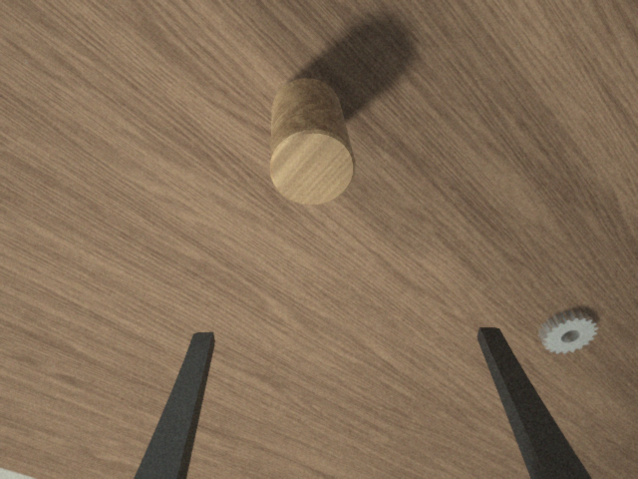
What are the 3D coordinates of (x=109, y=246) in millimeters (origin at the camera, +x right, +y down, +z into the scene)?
(-149, 5, 341)

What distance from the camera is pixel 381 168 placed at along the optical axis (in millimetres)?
316

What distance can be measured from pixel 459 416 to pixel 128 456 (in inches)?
13.93

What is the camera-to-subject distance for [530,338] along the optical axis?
434mm

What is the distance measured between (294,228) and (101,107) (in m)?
0.144

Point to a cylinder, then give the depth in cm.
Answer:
(310,144), 22.4 cm

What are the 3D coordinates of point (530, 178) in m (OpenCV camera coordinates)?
(0.146, -0.042, 0.329)

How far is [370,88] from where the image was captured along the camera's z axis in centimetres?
28.3

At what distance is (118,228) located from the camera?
0.331 m

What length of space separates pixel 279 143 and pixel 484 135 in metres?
0.151

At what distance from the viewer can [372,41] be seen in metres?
0.267

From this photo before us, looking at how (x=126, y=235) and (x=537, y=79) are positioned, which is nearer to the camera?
(x=537, y=79)

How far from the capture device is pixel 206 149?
0.300 metres

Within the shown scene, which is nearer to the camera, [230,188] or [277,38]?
[277,38]

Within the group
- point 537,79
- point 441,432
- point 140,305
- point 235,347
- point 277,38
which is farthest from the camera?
point 441,432

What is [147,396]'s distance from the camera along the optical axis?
1.472 feet

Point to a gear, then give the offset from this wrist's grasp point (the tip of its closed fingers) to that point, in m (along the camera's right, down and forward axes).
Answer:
(567, 331), offset (0.216, 0.053, 0.280)

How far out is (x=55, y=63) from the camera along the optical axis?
0.862 feet

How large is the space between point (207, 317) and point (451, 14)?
279 mm
